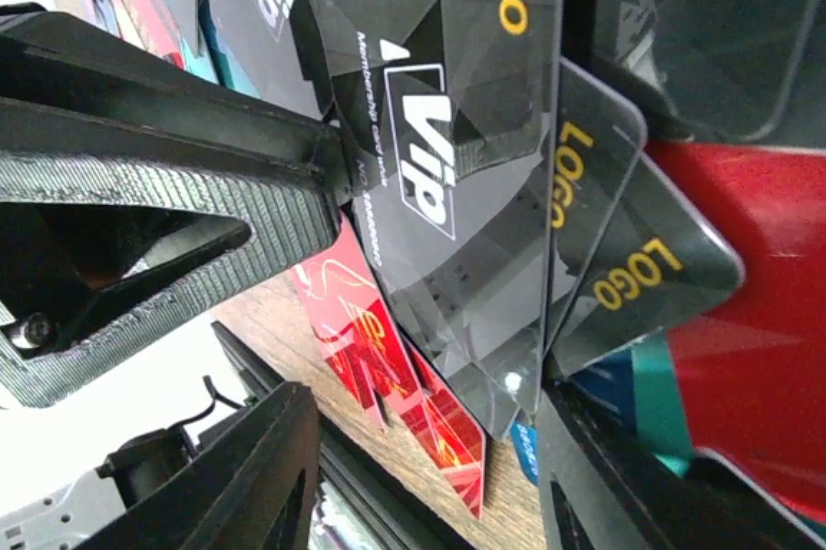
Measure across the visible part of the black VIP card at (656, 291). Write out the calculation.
Actual span ~ 1.3 cm
Edges: (592, 261), (701, 312)
Apparent span = sqrt((701 - 592)**2 + (312 - 261)**2) = 120 px
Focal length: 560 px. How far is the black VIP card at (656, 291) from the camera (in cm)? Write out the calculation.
Distance from the camera = focal length * actual span / apparent span = 560 * 1.3 / 120 = 6.1 cm
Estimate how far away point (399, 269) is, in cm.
11.6
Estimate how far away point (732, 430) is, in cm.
6.3
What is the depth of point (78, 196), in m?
0.09
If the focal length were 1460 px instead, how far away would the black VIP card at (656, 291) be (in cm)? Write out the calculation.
Distance from the camera = focal length * actual span / apparent span = 1460 * 1.3 / 120 = 15.8 cm
